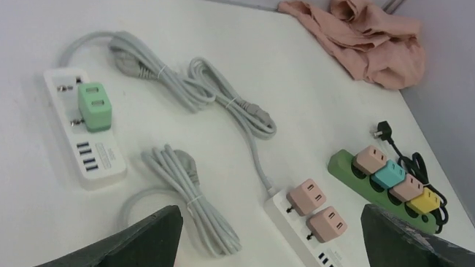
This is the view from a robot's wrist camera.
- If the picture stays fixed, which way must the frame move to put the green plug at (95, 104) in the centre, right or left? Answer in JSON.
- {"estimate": "left"}
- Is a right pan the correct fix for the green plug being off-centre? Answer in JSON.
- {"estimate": "no"}
